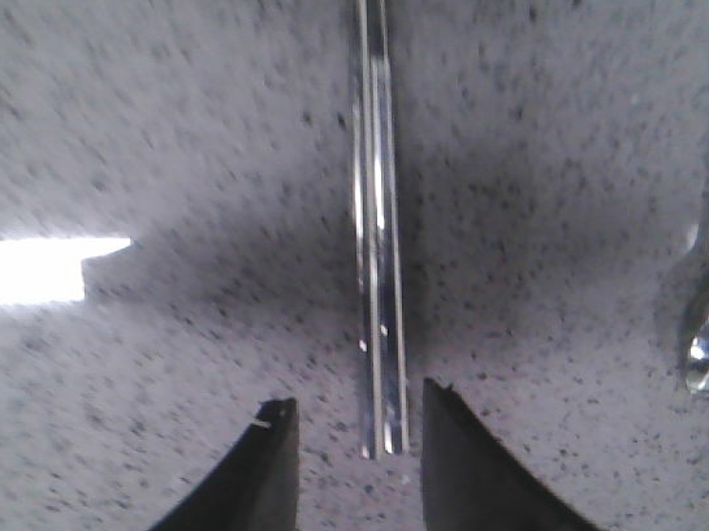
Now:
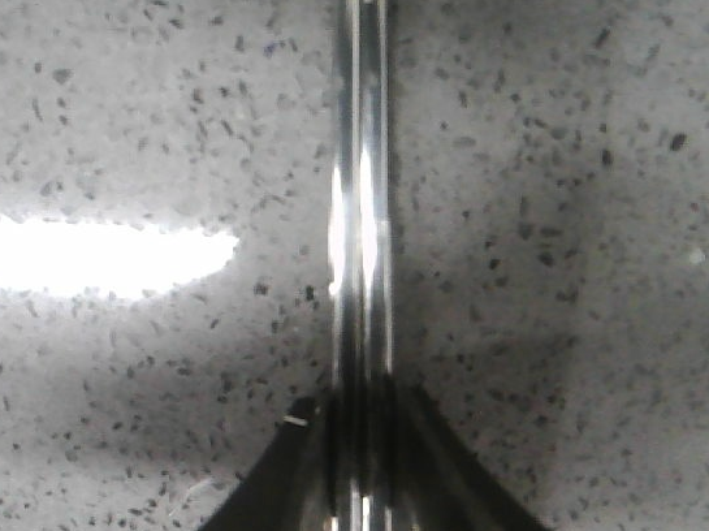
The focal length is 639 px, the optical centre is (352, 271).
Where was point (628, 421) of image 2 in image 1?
[563, 197]
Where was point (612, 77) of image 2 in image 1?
out of view
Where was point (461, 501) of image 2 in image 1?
on the gripper
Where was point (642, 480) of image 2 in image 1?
[576, 242]
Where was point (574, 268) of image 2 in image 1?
[517, 85]
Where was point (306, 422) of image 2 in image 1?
on the gripper
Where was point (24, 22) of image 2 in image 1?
out of view
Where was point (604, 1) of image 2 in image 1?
out of view
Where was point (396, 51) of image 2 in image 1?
out of view
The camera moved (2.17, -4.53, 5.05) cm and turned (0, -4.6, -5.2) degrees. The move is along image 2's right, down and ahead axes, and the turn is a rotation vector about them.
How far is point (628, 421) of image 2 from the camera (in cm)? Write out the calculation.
Same point in image 1: (563, 197)
Lens distortion: small
Without the rotation = (563, 197) rotated by (0, 4.6, 5.2) degrees = (628, 217)
Parallax in y = 217 - 421 = -204 px
Pixels from centre = 217 - 271 = -54 px
Depth = (focal length × move down - pixels from centre × move ahead) / parallax = (639 × (-4.53) - (-54) × 5.05) / (-204) = (-2894.67 - (-272.7)) / (-204) = -2621.97 / (-204) = 12.9 cm
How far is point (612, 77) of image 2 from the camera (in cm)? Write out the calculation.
Same point in image 1: out of view, so can't triangulate
Estimated depth ≈ 11.3 cm
